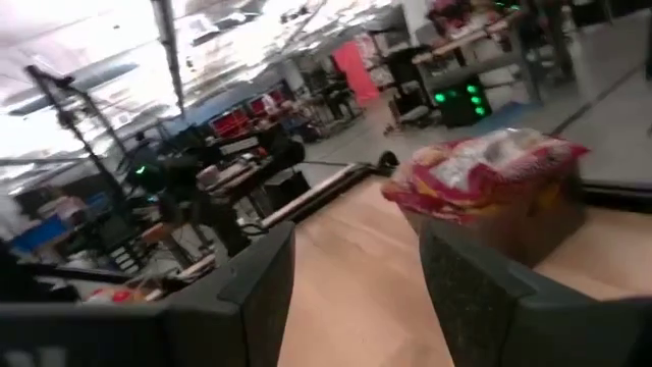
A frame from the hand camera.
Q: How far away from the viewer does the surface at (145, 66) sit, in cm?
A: 433.2 cm
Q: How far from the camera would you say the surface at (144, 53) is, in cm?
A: 428.2 cm
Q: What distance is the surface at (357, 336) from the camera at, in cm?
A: 37.0 cm
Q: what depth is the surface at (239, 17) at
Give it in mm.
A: 4559 mm
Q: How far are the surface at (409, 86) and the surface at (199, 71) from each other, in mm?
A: 2897 mm
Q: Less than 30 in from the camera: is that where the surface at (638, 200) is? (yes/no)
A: yes
